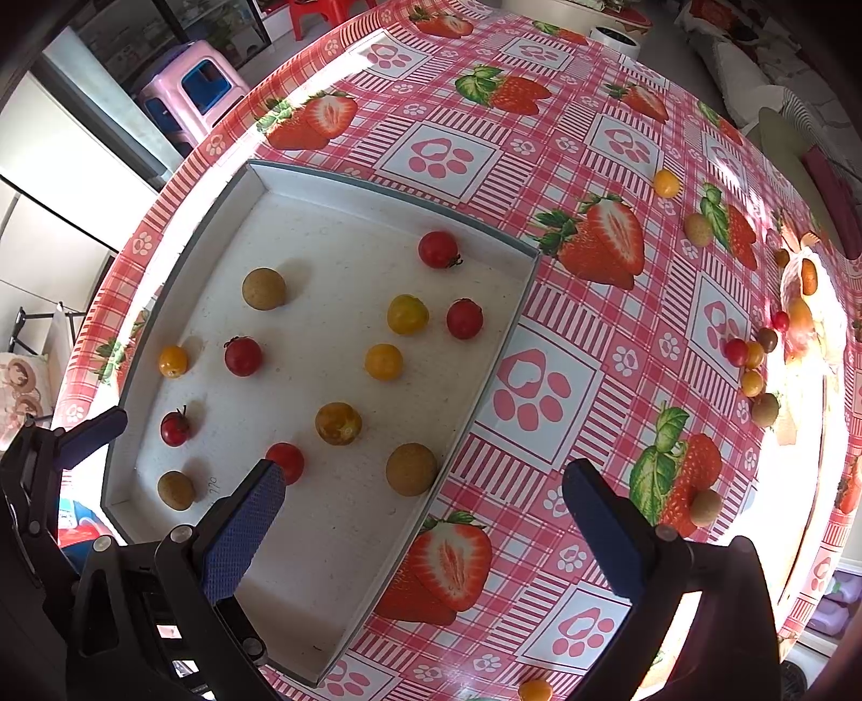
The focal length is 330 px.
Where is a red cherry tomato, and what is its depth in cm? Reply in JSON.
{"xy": [465, 320], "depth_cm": 17.0}
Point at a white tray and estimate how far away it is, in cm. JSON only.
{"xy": [342, 239], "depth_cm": 19.7}
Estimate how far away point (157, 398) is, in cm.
18.8
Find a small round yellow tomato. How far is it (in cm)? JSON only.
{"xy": [408, 315], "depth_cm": 16.9}
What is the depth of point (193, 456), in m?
0.180
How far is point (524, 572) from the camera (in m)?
0.163
